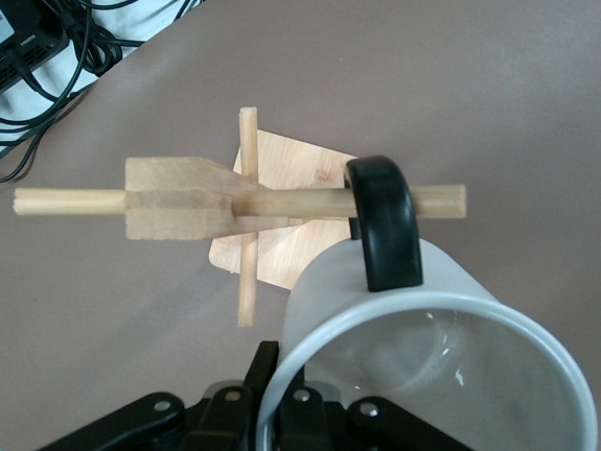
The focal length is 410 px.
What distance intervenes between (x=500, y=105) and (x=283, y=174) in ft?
0.810

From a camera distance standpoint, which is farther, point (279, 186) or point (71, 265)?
point (71, 265)

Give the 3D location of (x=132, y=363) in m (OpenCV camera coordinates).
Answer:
(-0.199, 0.164, 0.479)

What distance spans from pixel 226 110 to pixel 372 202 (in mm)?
386

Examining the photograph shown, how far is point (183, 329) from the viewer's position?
1.550 feet

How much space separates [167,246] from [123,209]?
34.8cm

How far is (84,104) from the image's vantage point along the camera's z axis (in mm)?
481

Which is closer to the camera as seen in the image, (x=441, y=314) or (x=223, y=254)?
(x=441, y=314)

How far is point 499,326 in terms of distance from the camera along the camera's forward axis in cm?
15.8

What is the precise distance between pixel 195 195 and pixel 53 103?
471 millimetres

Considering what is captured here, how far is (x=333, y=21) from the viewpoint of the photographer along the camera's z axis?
1.483 feet

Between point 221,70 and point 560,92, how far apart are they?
374 mm

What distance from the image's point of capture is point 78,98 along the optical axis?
48.0 cm

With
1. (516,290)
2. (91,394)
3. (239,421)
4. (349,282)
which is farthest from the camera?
(91,394)

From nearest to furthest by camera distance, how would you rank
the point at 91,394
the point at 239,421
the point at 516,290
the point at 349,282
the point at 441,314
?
the point at 239,421 < the point at 349,282 < the point at 441,314 < the point at 516,290 < the point at 91,394

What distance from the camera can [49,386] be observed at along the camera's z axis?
49.1 cm

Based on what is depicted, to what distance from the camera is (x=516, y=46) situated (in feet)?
1.419

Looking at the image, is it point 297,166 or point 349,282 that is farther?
point 297,166

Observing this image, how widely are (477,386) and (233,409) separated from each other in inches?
4.58

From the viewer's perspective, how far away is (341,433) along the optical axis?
0.359ft

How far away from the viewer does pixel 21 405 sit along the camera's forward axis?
0.495 metres

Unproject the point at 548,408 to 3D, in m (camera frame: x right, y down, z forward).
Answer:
(0.082, 0.061, 0.132)

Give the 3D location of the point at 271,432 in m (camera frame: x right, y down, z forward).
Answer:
(-0.009, 0.063, 0.122)
